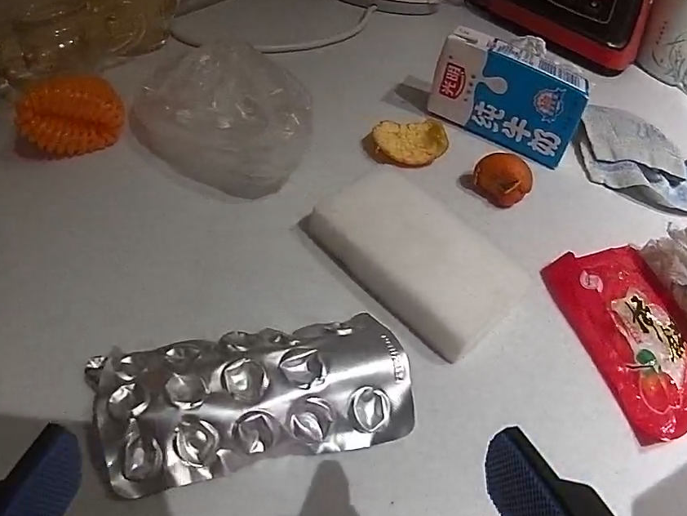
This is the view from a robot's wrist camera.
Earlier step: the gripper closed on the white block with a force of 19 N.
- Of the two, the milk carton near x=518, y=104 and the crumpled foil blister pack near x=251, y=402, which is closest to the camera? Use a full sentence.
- Out of the milk carton near x=518, y=104 and the crumpled foil blister pack near x=251, y=402, closest to the camera is the crumpled foil blister pack.
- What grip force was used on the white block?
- 19 N
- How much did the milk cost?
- Can't tell from the photo
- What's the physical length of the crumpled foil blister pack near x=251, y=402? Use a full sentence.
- Measured end to end, the crumpled foil blister pack near x=251, y=402 is approximately 12.1 centimetres.
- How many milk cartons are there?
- One
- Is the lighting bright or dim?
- Fairly dim
